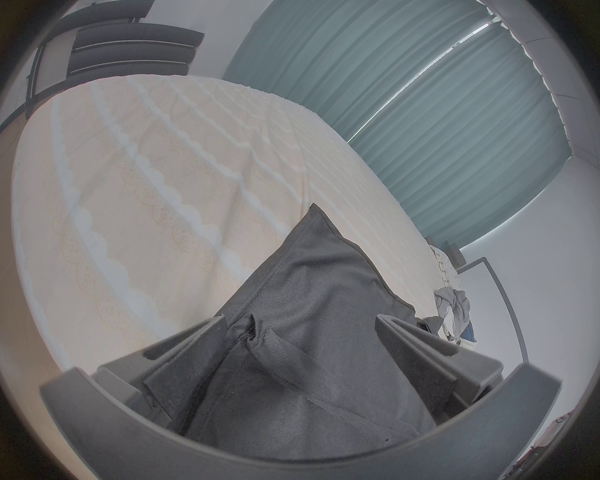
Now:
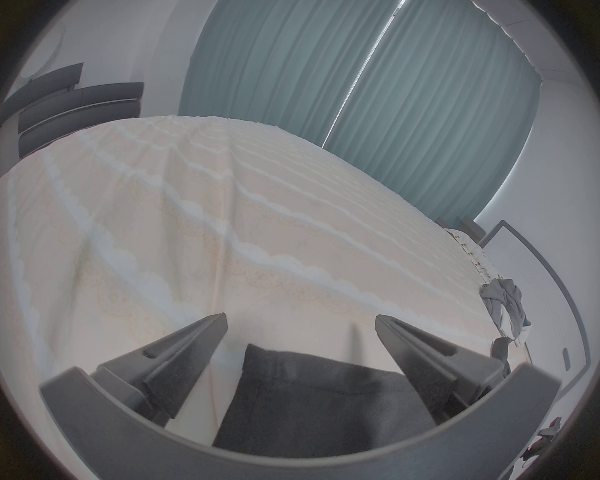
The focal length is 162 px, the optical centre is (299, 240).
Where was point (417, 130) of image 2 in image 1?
[434, 155]
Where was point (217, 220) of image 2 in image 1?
[296, 168]
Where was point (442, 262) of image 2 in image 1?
[407, 250]
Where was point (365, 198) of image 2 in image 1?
[365, 190]
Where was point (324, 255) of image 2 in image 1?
[334, 199]
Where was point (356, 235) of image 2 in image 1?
[351, 201]
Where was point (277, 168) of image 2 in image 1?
[317, 153]
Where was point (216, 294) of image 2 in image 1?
[299, 190]
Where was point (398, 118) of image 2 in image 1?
[421, 139]
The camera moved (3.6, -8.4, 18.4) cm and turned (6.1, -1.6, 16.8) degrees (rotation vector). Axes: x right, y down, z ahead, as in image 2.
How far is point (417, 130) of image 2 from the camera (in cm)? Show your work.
Same point in image 1: (434, 155)
Lens distortion: too large to triangulate
Depth ≈ 100.8 cm
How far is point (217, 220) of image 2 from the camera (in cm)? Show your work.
Same point in image 1: (296, 168)
Lens distortion: small
With the camera's turn undone = (296, 168) rotated by (-6.1, 1.6, -16.8) degrees = (283, 191)
Disparity in x = 283 - 217 = 66 px
Pixels from centre = 283 - 299 = -16 px
Depth = (focal length * move right - pixels from centre * move ahead) / disparity = (162 * 3.6 - (-16) * 18.4) / 66 = (583.2 - (-294.4)) / 66 = 877.6 / 66 = 13.3 cm
